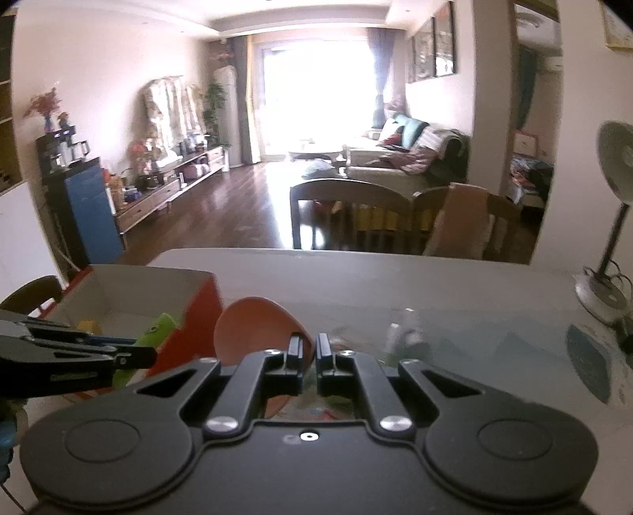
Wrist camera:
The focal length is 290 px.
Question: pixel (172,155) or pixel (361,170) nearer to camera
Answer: pixel (361,170)

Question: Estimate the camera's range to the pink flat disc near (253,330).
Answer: ~0.5 ft

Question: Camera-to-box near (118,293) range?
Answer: ~1.5 ft

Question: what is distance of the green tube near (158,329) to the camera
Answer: ~0.7 ft

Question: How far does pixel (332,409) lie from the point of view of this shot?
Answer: ~1.1 ft

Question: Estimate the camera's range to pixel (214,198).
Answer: ~11.0 ft

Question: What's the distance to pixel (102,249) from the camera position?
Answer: ~6.6 ft

